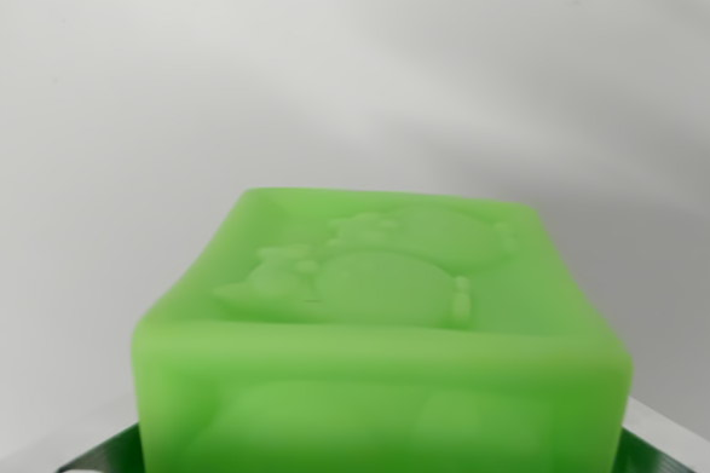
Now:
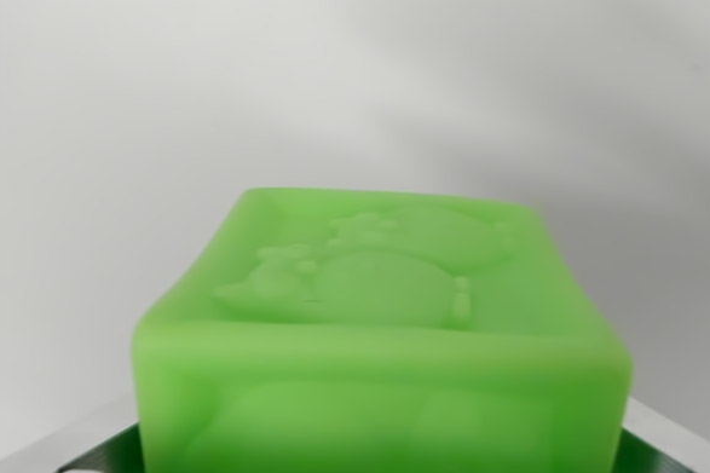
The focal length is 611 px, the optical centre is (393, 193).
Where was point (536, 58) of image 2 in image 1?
out of view
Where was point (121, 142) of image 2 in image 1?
out of view
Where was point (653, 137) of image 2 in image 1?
[534, 80]
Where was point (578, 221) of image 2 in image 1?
[460, 177]
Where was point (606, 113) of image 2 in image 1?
[480, 55]
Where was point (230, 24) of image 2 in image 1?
out of view
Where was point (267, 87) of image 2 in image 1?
[105, 37]
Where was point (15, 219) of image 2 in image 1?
out of view
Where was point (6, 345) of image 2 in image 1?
out of view
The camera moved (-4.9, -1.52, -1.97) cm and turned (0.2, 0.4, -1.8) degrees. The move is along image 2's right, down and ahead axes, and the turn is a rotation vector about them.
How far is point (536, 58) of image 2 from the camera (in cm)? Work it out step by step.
Same point in image 1: out of view, so can't triangulate
Depth by eye ≈ 21.9 cm
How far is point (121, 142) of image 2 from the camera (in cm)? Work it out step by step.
Same point in image 1: out of view, so can't triangulate
Depth by eye ≈ 22.7 cm
